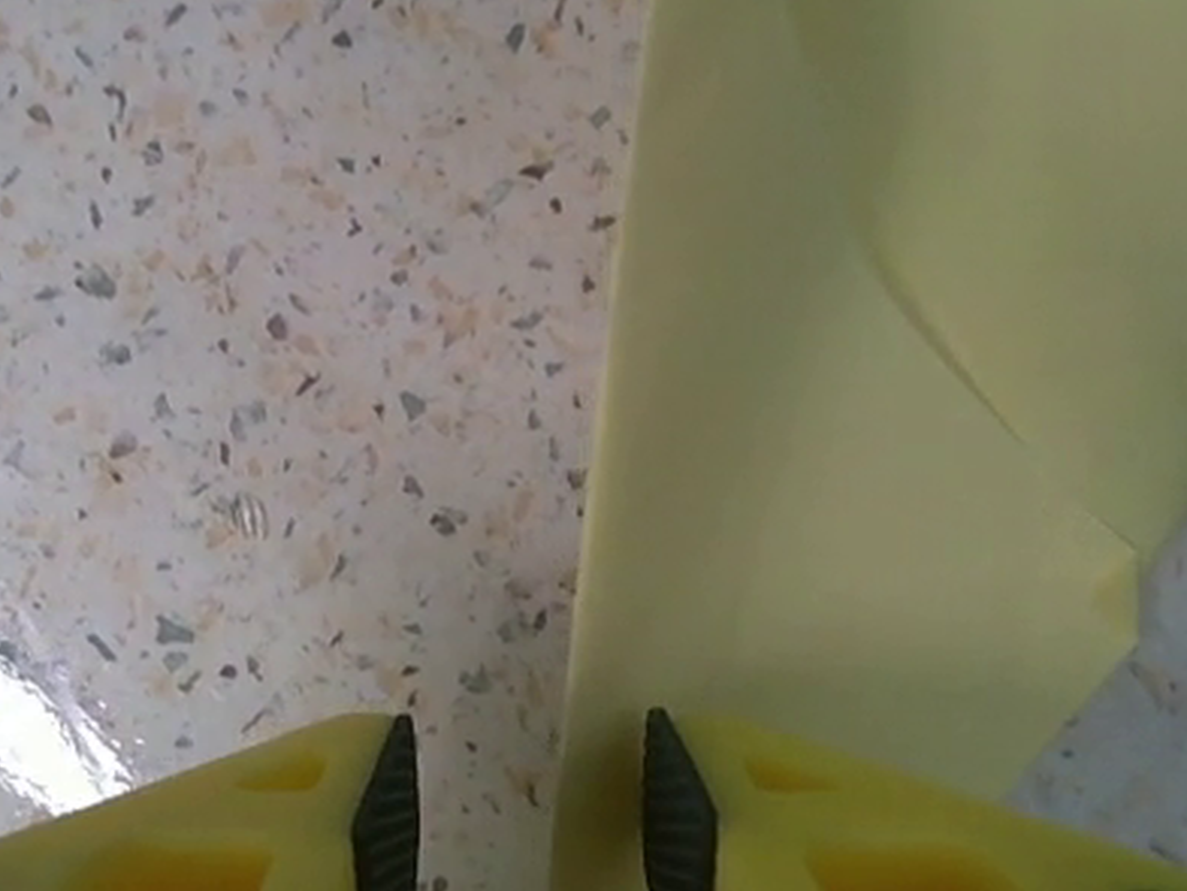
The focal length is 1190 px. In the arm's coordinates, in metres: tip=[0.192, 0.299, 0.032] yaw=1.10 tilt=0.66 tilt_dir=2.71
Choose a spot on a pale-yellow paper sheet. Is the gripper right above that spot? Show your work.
Pale-yellow paper sheet: at (1049, 95)
Spot straight below the gripper: (540, 735)
Gap right in the picture ≈ 0.054 m
Gap up in the picture ≈ 0.063 m
Picture right, in the arm's axes = (cos(yaw), sin(yaw)) = (cos(1.10), sin(1.10)) = (0.454, 0.891)
Picture up, in the arm's axes = (-sin(yaw), cos(yaw)) = (-0.891, 0.454)
Move = gap right * picture right + gap up * picture up = 0.054 * (0.454, 0.891) + 0.063 * (-0.891, 0.454) = (-0.032, 0.077) m
Goal = tip + move = (0.192, 0.299) + (-0.032, 0.077) = (0.160, 0.376) m
Length of the move = sqrt((-0.032)^2 + 0.077^2) = 0.083 m
Lined up (within 0.02 m)? 0.083 >= 0.02, so no
